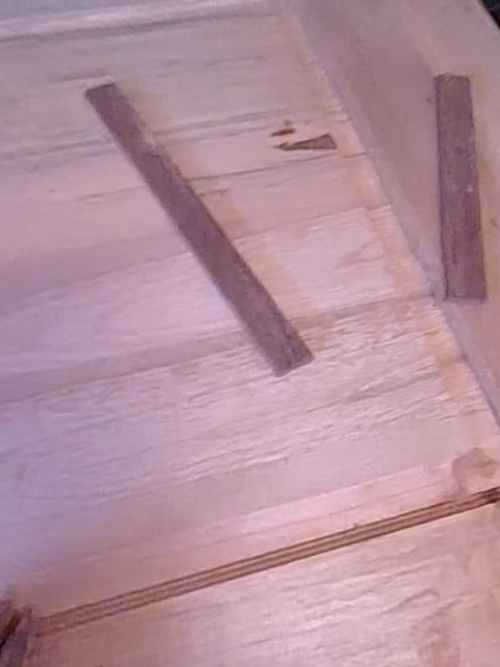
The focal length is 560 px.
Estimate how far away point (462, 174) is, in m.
0.55
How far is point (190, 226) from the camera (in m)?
0.51
